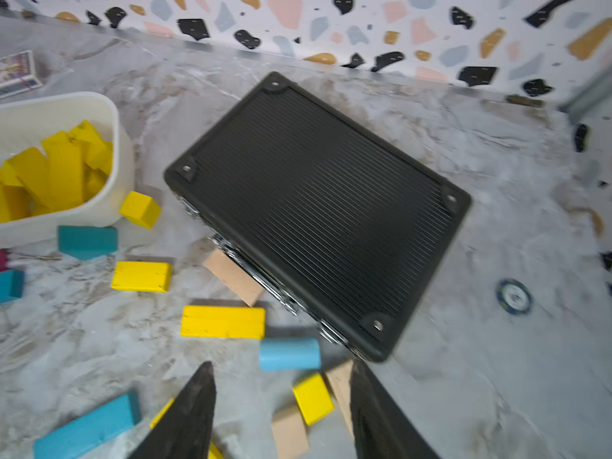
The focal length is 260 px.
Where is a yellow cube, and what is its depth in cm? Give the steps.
Pixel: (312, 398)
Edge pixels: (298, 406), (328, 391)
Span in the image = sqrt((328 - 298)^2 + (406 - 391)^2) = 34 px
Real span: about 3.1 cm
Depth = focal length * real span / span in the image = 260 * 3.1 / 34 = 23.7 cm
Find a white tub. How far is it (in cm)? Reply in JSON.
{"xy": [41, 103], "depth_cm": 32.1}
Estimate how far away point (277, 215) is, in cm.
27.4
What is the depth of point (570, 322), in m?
0.30
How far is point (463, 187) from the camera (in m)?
0.36
